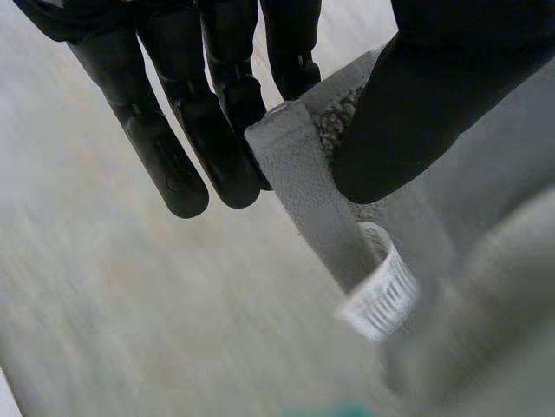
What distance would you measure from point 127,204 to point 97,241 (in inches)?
2.72

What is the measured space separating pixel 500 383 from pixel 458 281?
0.138 metres

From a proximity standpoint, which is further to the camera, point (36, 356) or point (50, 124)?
point (50, 124)

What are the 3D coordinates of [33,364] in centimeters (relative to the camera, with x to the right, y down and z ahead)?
(-33.3, 20.8, 45.9)

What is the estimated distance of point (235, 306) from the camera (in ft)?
1.594

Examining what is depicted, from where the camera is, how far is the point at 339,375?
0.466 metres

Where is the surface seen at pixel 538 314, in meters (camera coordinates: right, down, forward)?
(0.381, 0.151, 0.494)

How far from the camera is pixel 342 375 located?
0.466m

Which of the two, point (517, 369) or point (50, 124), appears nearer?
point (517, 369)

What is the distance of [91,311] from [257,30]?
1.769 ft

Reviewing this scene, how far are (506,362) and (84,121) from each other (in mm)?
739

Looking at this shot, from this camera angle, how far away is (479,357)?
0.476 meters

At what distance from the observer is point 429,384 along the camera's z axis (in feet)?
1.528

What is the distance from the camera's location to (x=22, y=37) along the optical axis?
23.40 inches

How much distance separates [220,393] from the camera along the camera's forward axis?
45.6 centimetres

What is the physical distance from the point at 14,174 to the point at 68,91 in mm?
161

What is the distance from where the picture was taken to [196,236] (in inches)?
20.07

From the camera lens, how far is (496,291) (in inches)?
19.74

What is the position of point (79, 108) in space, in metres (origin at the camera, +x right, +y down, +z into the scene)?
(-0.330, -0.171, 0.561)

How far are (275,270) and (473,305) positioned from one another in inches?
11.64

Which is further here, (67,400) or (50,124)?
(50,124)
